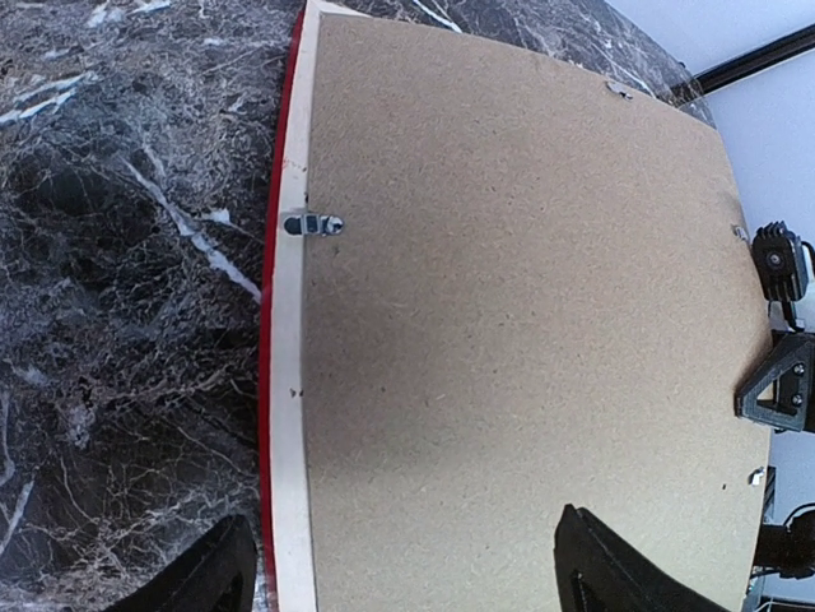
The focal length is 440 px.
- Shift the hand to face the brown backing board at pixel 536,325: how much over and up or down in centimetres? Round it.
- 6 cm right and 1 cm up, roughly.
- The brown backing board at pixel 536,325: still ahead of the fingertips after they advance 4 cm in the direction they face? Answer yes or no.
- yes
